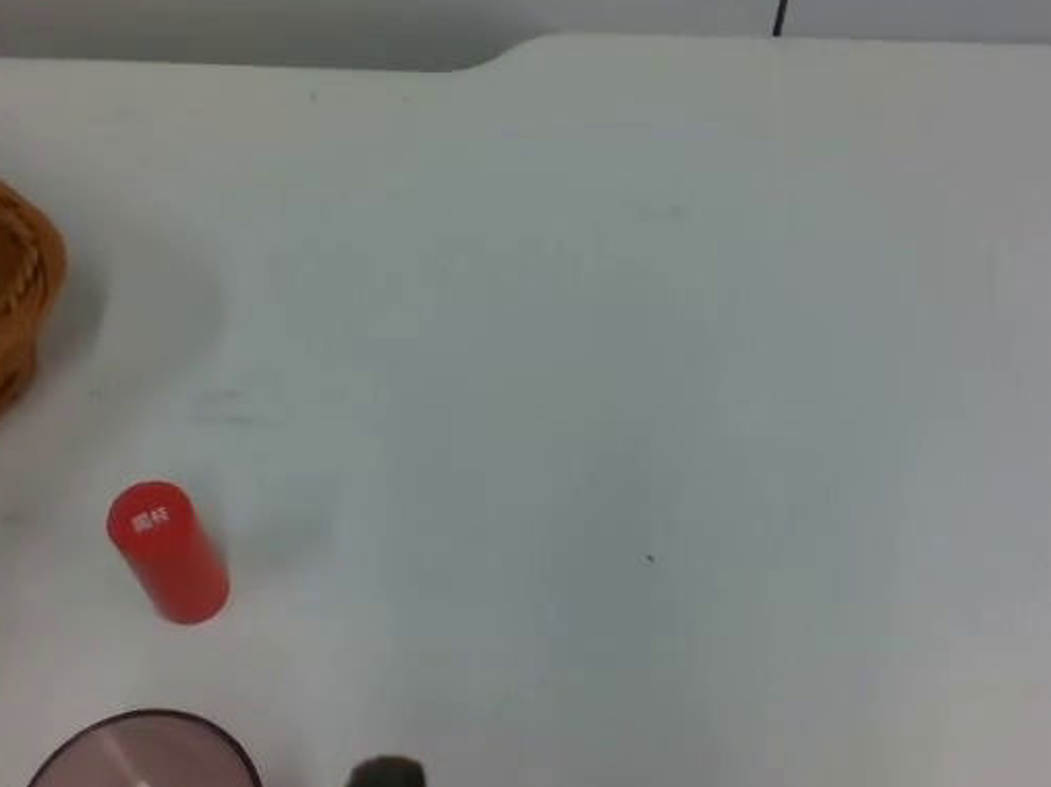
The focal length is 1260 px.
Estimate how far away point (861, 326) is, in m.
0.542
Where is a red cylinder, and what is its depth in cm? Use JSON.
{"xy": [164, 549], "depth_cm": 43.0}
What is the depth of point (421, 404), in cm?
52.8
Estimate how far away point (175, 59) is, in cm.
66.6
